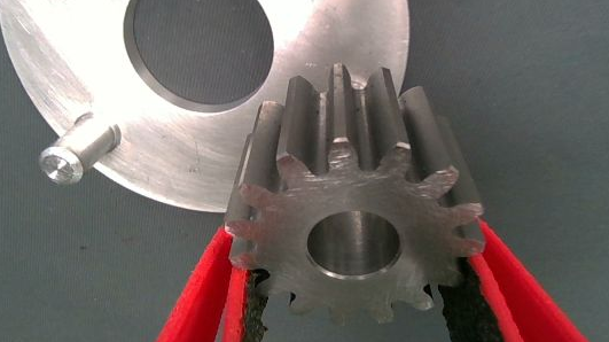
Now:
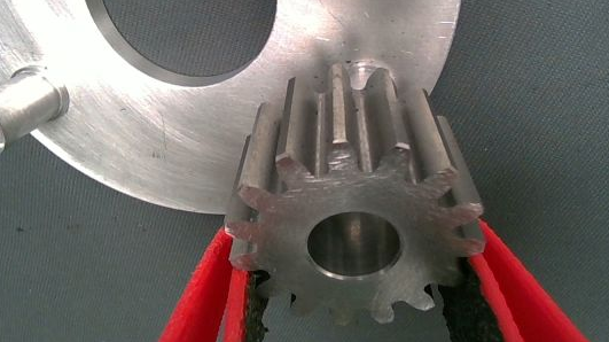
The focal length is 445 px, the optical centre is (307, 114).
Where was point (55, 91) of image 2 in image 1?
[110, 129]
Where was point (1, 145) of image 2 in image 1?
[80, 173]
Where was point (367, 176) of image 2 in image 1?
moved
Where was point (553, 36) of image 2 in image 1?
[485, 40]
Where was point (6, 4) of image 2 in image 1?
[68, 66]
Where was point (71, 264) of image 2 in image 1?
[127, 272]
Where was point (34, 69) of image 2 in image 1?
[92, 114]
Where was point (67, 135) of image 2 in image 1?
[120, 163]
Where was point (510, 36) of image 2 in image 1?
[453, 44]
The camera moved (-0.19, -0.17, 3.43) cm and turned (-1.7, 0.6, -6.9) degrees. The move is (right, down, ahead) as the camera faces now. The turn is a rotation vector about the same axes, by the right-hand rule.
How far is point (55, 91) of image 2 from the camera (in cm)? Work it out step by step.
Match in image 1: (110, 129)
Lens distortion: small
Corrected for the turn = (110, 129) rotated by (1.7, -0.6, 6.9) degrees = (105, 92)
Shift in x = 105 - 55 = 50 px
Pixels from centre = 105 - 307 = -202 px
Depth = (focal length × move right - pixels from centre × move ahead) / shift = (445 × (-0.19) - (-202) × 3.43) / 50 = (-84.55 - (-692.86)) / 50 = 608.31 / 50 = 12.2 cm
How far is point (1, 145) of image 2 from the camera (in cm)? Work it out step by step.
Match in image 1: (80, 173)
Lens distortion: small
Corrected for the turn = (80, 173) rotated by (1.7, -0.6, 6.9) degrees = (70, 132)
Shift in x = 70 - 1 = 69 px
Pixels from centre = 70 - 307 = -237 px
Depth = (focal length × move right - pixels from centre × move ahead) / shift = (445 × (-0.19) - (-237) × 3.43) / 69 = (-84.55 - (-812.91)) / 69 = 728.36 / 69 = 10.6 cm
